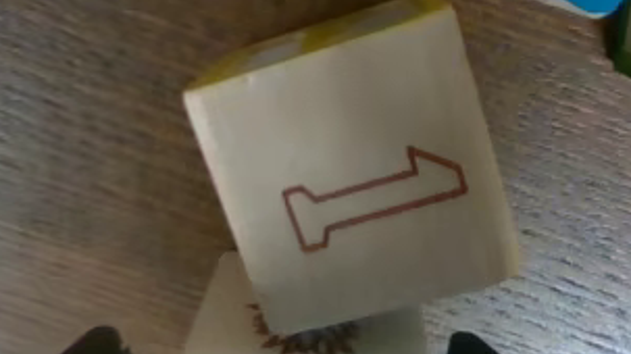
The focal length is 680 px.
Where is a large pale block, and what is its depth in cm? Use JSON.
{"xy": [338, 117], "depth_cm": 7.0}
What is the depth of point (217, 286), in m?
0.097
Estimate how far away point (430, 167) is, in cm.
7.0
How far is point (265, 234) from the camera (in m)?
0.074
